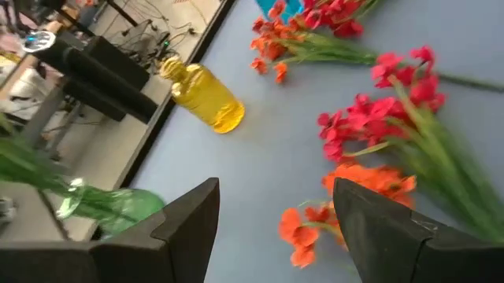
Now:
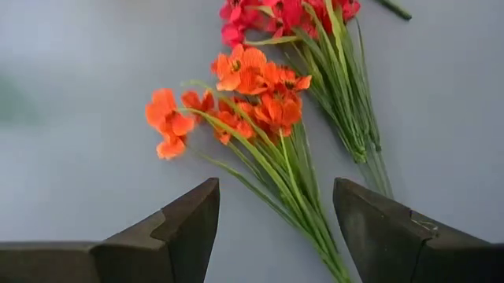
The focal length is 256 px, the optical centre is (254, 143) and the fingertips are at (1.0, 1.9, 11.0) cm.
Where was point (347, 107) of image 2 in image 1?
[465, 197]
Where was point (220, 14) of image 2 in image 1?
[319, 137]
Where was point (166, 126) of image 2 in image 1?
[296, 238]
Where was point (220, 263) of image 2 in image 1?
out of view
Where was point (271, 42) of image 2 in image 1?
[367, 150]
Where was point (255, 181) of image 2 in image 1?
out of view
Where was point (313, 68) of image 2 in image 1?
[415, 165]
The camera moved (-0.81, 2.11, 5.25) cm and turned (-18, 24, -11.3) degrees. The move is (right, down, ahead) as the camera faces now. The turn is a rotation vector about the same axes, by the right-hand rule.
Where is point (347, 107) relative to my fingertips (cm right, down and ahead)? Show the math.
In image 1: (465, 197)
Lens distortion: small
Corrected for the turn = (465, 197) rotated by (18, -24, 11.3) degrees = (318, 135)
Disparity in x = 318 - 347 = -29 px
Pixels from centre = 318 - 254 = 64 px
Depth = (focal length · move right - pixels from centre · move ahead) / disparity = (256 · (-0.81) - 64 · 5.25) / (-29) = (-207.36 - 336) / (-29) = -543.36 / (-29) = 18.7 cm
Right of the camera = (x - centre x) · depth / focal length = (347 - 254) · 18.7 / 256 = 6.8 cm
Down from the camera = (y - centre y) · depth / focal length = (107 - 143) · 18.7 / 256 = -2.6 cm
Offset = (right, down, depth) - fingertips = (6.8, -2.6, 18.7) - (1.0, 1.9, 11.0) = (5.8, -4.5, 7.7) cm
Would the fingertips close on that exact spot? no
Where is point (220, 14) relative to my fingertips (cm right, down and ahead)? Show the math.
In image 1: (319, 137)
Lens distortion: small
Corrected for the turn = (319, 137) rotated by (18, -24, 11.3) degrees = (219, 56)
Disparity in y = 56 - 14 = 42 px
Pixels from centre = 56 - 143 = -87 px
Depth = (focal length · move down - pixels from centre · move ahead) / disparity = (256 · 2.11 - (-87) · 5.25) / 42 = (540.16 - (-456.75)) / 42 = 996.91 / 42 = 23.7 cm
Right of the camera ≈ -3.2 cm
Down from the camera ≈ -12.1 cm
Offset = (right, down, depth) - fingertips = (-3.2, -12.1, 23.7) - (1.0, 1.9, 11.0) = (-4.2, -14.0, 12.7) cm
Would the fingertips close on that exact spot? no
